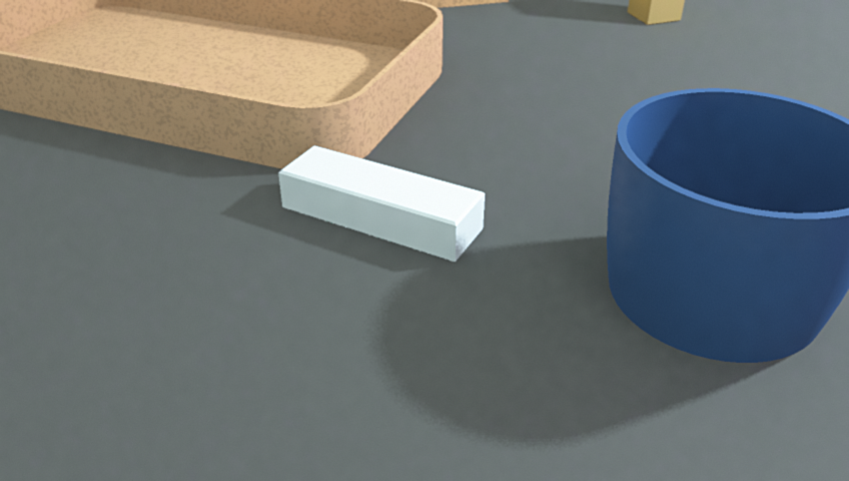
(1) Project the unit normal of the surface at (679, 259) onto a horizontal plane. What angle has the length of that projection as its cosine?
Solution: 3°
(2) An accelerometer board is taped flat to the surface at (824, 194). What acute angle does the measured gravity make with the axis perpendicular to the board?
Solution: 86°
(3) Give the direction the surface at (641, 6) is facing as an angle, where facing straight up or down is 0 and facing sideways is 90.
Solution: 90°
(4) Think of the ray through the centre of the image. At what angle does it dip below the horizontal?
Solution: 35°
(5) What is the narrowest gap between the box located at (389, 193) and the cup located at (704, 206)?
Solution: 0.039 metres
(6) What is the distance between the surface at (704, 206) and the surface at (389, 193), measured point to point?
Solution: 0.097 metres
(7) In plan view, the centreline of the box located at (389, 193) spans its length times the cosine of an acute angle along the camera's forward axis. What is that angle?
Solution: 62°
